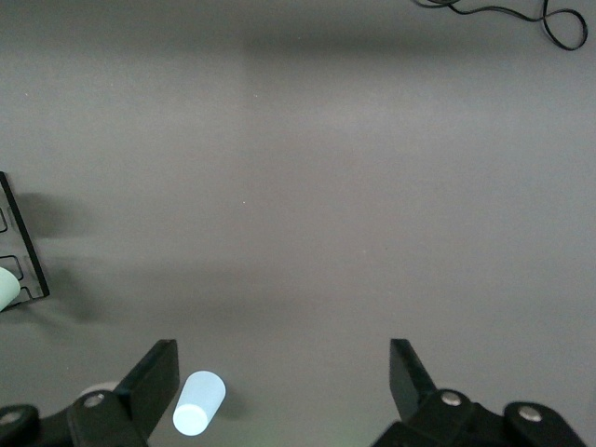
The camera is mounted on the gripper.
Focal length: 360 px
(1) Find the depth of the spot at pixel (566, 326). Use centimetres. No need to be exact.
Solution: 62 centimetres
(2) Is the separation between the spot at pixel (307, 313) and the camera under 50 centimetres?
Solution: No
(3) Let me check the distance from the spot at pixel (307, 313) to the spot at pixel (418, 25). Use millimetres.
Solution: 492 millimetres
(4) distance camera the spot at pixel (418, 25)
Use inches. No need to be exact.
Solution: 21 inches
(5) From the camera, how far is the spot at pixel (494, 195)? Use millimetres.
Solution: 582 millimetres
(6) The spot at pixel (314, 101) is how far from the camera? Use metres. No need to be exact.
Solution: 0.56 metres
